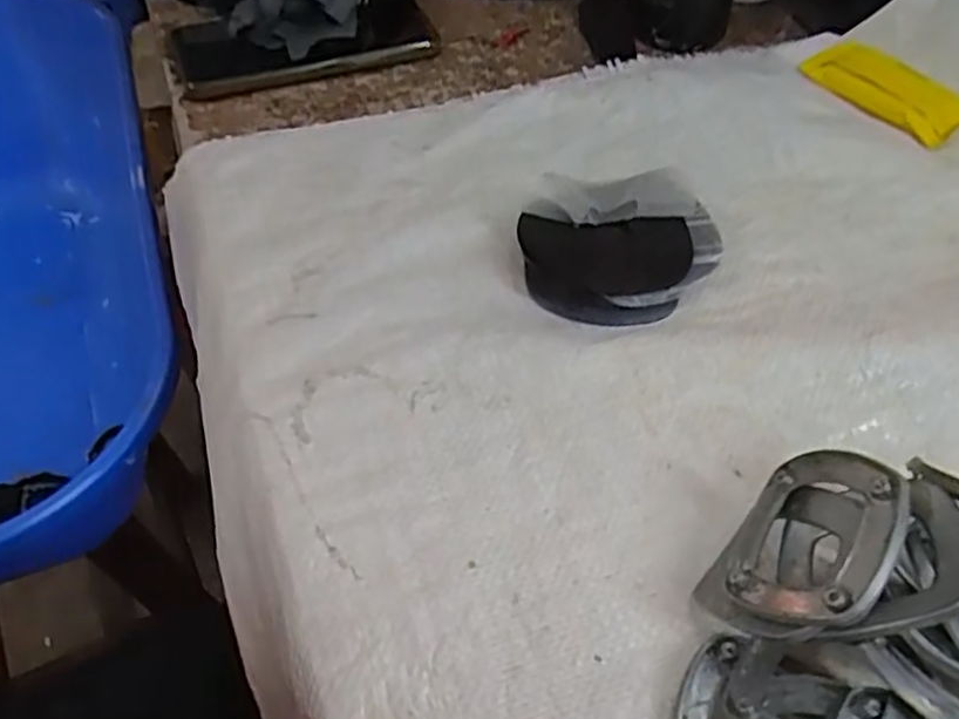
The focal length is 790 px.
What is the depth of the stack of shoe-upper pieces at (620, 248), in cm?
39.1
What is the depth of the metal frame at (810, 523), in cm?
27.1
